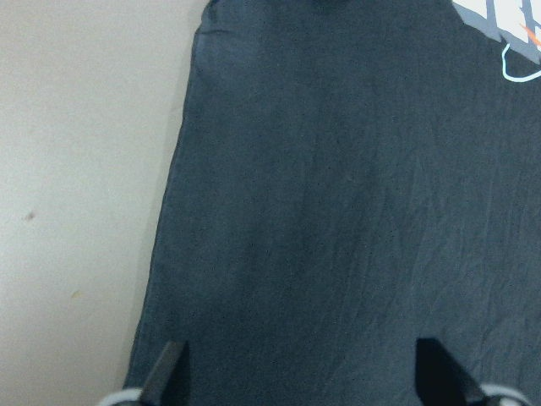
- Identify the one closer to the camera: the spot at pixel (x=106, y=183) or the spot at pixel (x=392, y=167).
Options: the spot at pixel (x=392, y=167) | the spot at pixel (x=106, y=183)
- the spot at pixel (x=106, y=183)
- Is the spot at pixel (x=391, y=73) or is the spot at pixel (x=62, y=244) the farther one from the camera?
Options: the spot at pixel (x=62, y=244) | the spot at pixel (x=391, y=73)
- the spot at pixel (x=391, y=73)
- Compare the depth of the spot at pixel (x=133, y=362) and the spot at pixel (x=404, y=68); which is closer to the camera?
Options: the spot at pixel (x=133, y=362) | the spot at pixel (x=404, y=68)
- the spot at pixel (x=133, y=362)
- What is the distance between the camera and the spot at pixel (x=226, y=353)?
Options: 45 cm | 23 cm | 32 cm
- 23 cm
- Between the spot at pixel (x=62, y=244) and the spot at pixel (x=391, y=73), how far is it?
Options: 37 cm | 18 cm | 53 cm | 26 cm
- 26 cm
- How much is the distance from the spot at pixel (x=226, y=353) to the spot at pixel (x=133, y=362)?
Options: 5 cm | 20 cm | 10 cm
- 5 cm
